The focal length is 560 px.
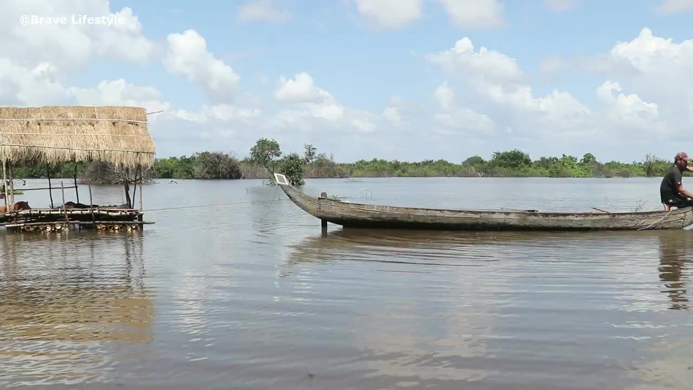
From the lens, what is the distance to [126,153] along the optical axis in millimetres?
11992

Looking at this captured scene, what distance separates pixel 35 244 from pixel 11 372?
767cm

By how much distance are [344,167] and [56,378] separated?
2664 inches

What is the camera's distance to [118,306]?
566 centimetres

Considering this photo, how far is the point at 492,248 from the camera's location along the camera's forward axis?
376 inches

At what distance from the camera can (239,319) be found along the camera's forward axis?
510cm

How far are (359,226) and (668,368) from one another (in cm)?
884

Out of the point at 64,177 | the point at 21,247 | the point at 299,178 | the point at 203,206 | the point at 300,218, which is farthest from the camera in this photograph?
the point at 64,177

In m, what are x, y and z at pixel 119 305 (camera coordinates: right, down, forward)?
(-2.30, 1.12, 5.71)

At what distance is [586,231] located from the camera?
11539 millimetres

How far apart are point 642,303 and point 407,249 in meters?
4.44

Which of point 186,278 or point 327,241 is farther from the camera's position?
point 327,241

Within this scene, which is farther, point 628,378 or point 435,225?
point 435,225

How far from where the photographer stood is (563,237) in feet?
35.7

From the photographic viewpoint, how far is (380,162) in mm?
77625

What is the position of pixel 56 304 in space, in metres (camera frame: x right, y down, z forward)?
(-2.98, 1.12, 5.78)

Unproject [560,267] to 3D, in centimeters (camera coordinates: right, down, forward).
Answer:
(284, 97, 750)

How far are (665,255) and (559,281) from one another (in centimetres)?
308

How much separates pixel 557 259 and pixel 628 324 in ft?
11.7

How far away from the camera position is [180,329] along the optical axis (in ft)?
15.8

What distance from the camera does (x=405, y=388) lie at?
3.54m

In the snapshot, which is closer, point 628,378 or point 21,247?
point 628,378

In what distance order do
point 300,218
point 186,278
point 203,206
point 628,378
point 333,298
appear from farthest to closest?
point 203,206 → point 300,218 → point 186,278 → point 333,298 → point 628,378
